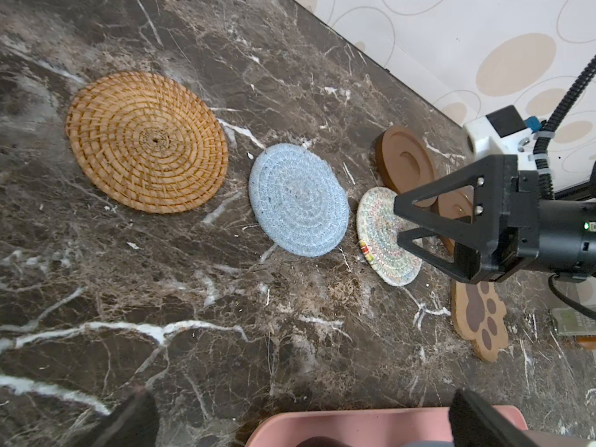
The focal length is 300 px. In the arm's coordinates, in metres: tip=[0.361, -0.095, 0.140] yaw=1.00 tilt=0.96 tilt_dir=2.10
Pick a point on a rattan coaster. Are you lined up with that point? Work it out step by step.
Rattan coaster: pixel (144, 133)
Going straight down, the gripper lands at: (194, 385)
Offset right in the image ≈ -0.056 m
Offset up in the image ≈ 0.160 m
Image right, in the arm's axes = (cos(yaw), sin(yaw)) = (cos(1.00), sin(1.00)) = (0.540, 0.841)
Image up, in the arm's axes = (-sin(yaw), cos(yaw)) = (-0.841, 0.540)
Move = offset right × image right + offset up × image up = -0.056 × (0.540, 0.841) + 0.160 × (-0.841, 0.540) = (-0.165, 0.039) m
Target = tip + move = (0.361, -0.095) + (-0.165, 0.039) = (0.196, -0.056) m
Length of the move = √((-0.165)² + 0.039²) = 0.170 m
Lined up (within 0.02 m)? 0.170 ≥ 0.02, so no
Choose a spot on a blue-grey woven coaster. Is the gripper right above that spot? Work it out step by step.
Blue-grey woven coaster: pixel (298, 198)
Going straight down, the gripper lands at: (194, 385)
Offset right in the image ≈ 0.073 m
Offset up in the image ≈ 0.145 m
Image right, in the arm's axes = (cos(yaw), sin(yaw)) = (cos(1.00), sin(1.00)) = (0.540, 0.841)
Image up, in the arm's axes = (-sin(yaw), cos(yaw)) = (-0.841, 0.540)
Move = offset right × image right + offset up × image up = 0.073 × (0.540, 0.841) + 0.145 × (-0.841, 0.540) = (-0.083, 0.140) m
Target = tip + move = (0.361, -0.095) + (-0.083, 0.140) = (0.278, 0.045) m
Length of the move = √((-0.083)² + 0.140²) = 0.163 m
Lined up (within 0.02 m)? 0.163 ≥ 0.02, so no
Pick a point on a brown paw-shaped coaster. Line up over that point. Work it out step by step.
Brown paw-shaped coaster: pixel (478, 304)
Going straight down, the gripper lands at: (194, 385)
Offset right in the image ≈ 0.356 m
Offset up in the image ≈ 0.077 m
Image right, in the arm's axes = (cos(yaw), sin(yaw)) = (cos(1.00), sin(1.00)) = (0.540, 0.841)
Image up, in the arm's axes = (-sin(yaw), cos(yaw)) = (-0.841, 0.540)
Move = offset right × image right + offset up × image up = 0.356 × (0.540, 0.841) + 0.077 × (-0.841, 0.540) = (0.127, 0.341) m
Target = tip + move = (0.361, -0.095) + (0.127, 0.341) = (0.488, 0.246) m
Length of the move = √(0.127² + 0.341²) = 0.364 m
Lined up before the move (within 0.02 m)? 0.364 ≥ 0.02, so no
